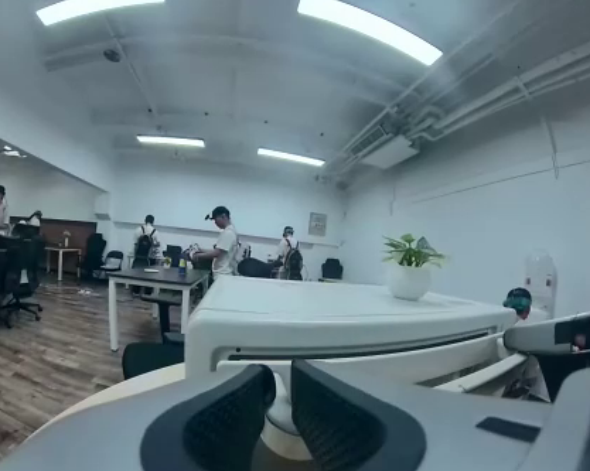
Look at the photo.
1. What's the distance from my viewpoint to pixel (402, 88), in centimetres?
242.5
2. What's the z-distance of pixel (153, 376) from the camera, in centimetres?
37.3
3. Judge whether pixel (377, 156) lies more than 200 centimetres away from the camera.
Yes
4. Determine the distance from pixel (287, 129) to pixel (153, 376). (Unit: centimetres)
412.7
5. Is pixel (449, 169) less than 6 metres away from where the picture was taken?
Yes
